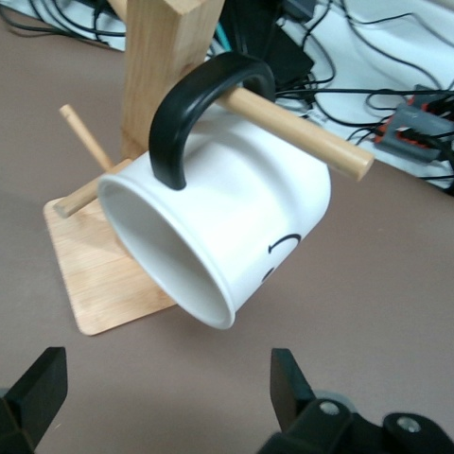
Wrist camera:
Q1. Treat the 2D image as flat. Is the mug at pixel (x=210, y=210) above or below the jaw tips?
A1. The mug at pixel (x=210, y=210) appears above the jaw tips in the 2D image.

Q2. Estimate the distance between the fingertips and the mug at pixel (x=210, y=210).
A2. Looks like 0.075 metres.

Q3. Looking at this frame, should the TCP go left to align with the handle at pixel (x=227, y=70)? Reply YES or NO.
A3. NO

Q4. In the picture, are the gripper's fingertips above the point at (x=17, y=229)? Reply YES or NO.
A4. NO.

